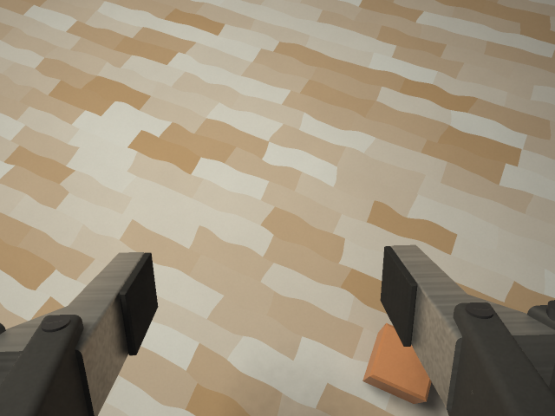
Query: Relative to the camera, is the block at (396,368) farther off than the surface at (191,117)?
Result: No.
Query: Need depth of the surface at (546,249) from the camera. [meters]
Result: Approximately 0.218 m.
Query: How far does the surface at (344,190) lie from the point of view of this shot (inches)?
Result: Approximately 9.5 in.
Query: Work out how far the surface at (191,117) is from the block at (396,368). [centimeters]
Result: Approximately 19.4 cm.
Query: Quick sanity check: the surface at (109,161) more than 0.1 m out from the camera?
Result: Yes.
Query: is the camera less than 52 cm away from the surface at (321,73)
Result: Yes.
